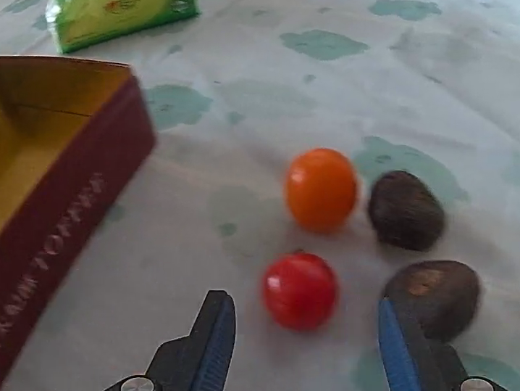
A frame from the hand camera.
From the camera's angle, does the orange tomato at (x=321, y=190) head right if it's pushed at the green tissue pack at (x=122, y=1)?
no
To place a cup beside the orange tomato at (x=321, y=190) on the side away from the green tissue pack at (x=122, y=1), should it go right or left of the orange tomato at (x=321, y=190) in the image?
right
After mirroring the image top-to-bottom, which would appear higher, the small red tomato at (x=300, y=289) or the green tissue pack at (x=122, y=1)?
the small red tomato
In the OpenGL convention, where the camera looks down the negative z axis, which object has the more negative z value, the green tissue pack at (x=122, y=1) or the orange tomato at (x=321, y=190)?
the green tissue pack
